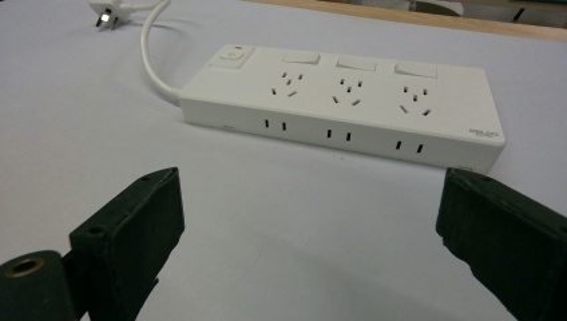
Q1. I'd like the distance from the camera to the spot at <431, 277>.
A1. 5.4 in

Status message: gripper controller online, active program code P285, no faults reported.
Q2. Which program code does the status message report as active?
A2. The active program code is P285.

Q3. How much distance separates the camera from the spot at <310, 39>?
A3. 12.5 in

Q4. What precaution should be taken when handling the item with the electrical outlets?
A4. Keep it dry

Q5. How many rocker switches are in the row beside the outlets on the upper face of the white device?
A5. Three

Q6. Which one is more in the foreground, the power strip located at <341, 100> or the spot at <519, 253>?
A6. the spot at <519, 253>

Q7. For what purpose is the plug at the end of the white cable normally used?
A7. Connecting to mains electricity

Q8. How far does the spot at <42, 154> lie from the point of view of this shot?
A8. 8.2 in

